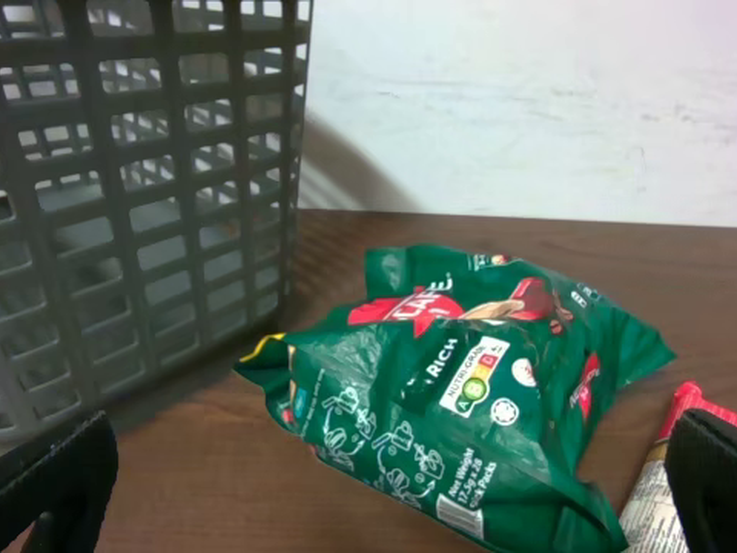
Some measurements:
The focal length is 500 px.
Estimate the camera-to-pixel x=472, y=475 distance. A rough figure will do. About 0.23 m
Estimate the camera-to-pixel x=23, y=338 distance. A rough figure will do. About 0.24 m
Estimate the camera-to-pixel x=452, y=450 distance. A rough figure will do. About 0.24 m
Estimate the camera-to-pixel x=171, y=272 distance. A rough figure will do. About 0.28 m
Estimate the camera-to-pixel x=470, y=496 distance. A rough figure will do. About 0.23 m
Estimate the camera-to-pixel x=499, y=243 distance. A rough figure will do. About 0.56 m
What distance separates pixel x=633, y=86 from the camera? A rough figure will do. About 0.53 m
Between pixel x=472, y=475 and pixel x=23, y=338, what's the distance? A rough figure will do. About 0.22 m
